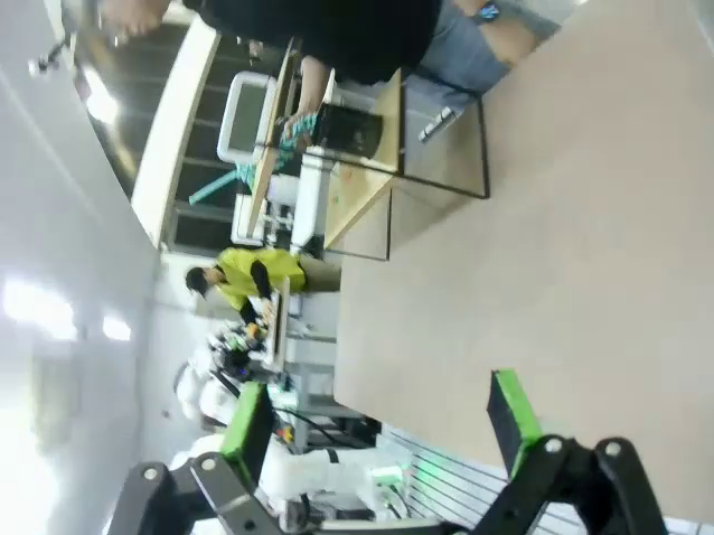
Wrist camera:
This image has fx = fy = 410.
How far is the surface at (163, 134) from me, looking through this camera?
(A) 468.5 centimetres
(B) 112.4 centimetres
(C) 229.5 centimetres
A
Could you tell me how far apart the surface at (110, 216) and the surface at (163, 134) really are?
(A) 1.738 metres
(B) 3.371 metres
A
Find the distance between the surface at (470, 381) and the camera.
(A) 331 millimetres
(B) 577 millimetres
B
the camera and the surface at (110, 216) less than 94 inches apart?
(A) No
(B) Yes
A
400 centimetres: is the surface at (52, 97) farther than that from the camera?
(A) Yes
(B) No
B
